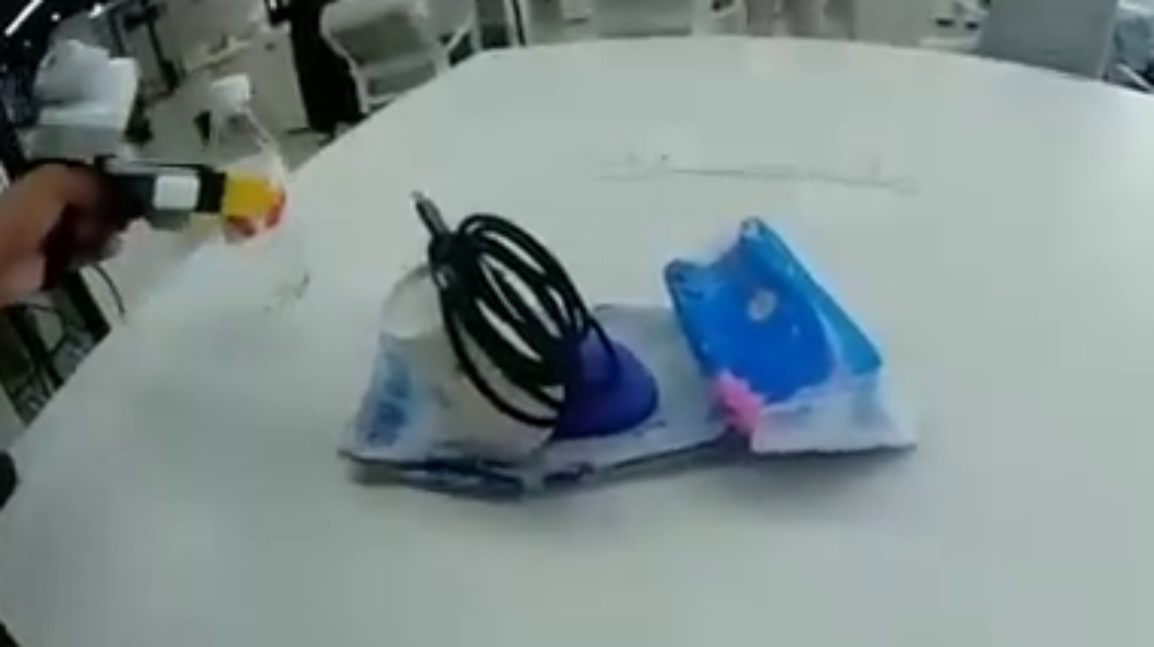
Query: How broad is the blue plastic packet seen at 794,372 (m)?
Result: 0.071
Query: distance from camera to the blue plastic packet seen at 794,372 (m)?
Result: 0.276
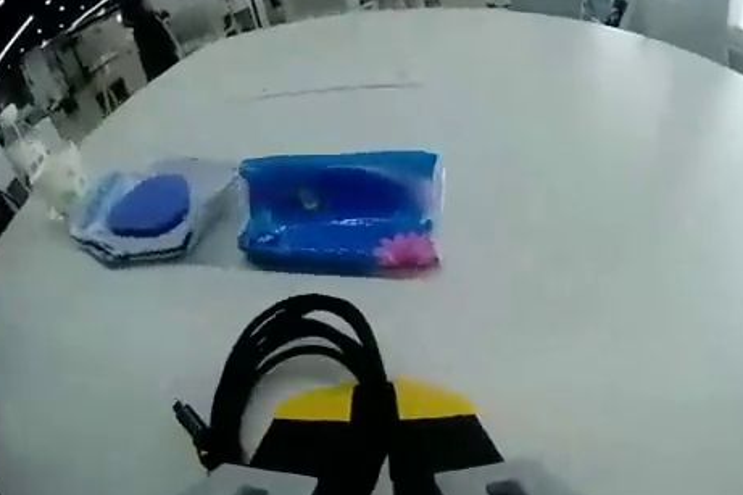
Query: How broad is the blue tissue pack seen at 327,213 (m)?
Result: 0.073
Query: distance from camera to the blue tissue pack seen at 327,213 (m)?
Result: 0.216
